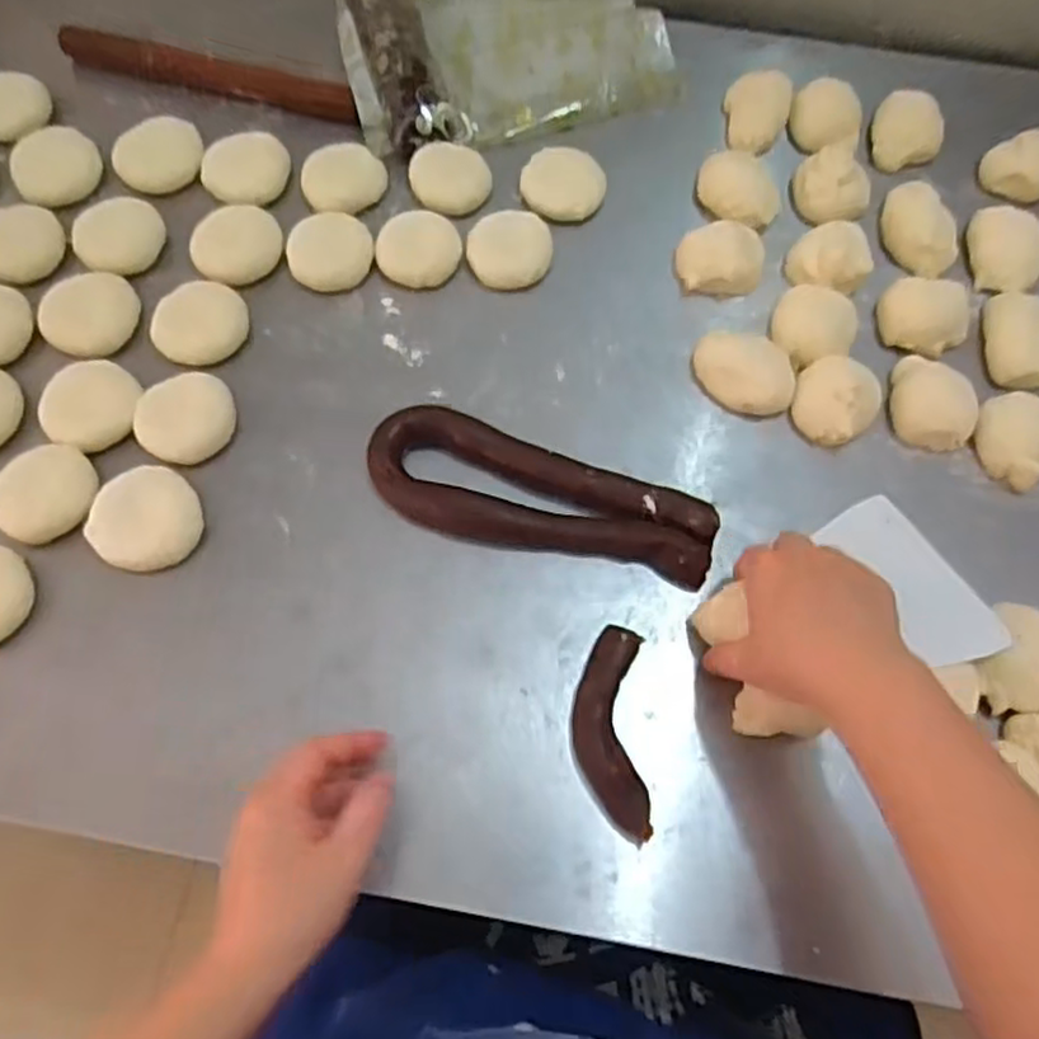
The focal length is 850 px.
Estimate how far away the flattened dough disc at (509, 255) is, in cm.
67.1
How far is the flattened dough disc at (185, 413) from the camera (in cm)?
60.7
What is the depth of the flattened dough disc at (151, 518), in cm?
57.9
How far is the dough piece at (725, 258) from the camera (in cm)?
66.8
